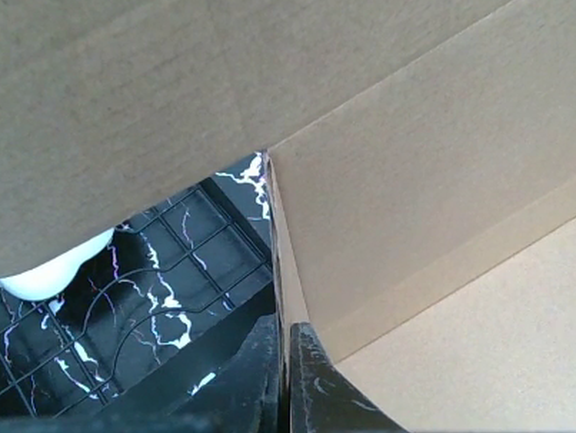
Say how far the surface at column 142, row 256 is from the surface at column 232, row 255.
Answer:
2.5 inches
Estimate depth: the surface at column 232, row 255.
Answer:
14.4 inches
Check whether the surface at column 390, row 63 lies at a greater depth than the surface at column 142, row 256. Reply YES or NO.
Answer:
NO
what depth is the surface at column 449, row 200 at
Answer:
8.2 inches
How much distance lies between the surface at column 142, row 366 and the surface at column 449, row 200, point to point?
Answer:
8.7 inches
Estimate the distance between the camera and the surface at column 150, row 275.
Answer:
14.5 inches
Tell me how far into the scene the surface at column 202, row 262 sits, measured from the camera.
Answer:
14.4 inches
How much distance lies between the surface at column 390, row 63 and the surface at column 202, row 262, point to point?
Answer:
10.4 inches
